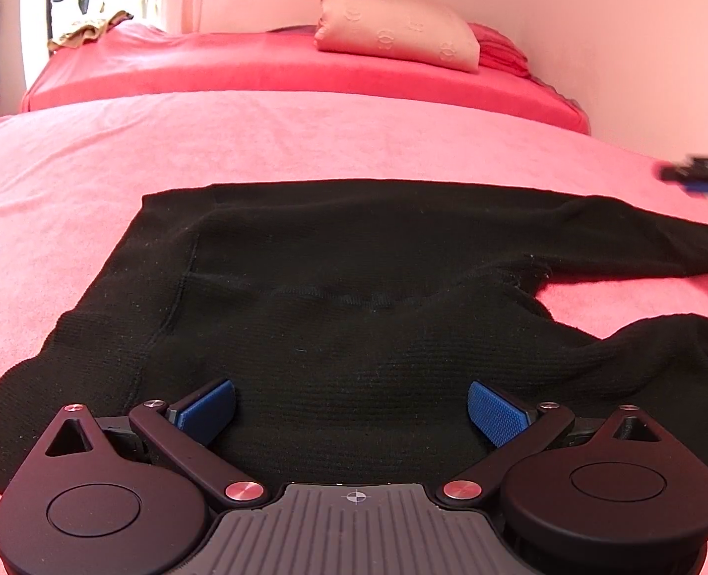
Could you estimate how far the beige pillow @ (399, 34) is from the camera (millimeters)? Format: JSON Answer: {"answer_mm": 867}
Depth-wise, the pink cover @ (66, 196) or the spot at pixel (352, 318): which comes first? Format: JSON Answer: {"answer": "spot at pixel (352, 318)"}
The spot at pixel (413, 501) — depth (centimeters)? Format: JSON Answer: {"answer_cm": 6.0}
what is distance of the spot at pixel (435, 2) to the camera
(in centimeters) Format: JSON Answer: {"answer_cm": 92.5}
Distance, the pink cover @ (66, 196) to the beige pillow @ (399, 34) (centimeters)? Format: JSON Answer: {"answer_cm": 95.7}
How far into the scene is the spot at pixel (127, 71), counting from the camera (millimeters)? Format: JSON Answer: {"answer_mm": 718}
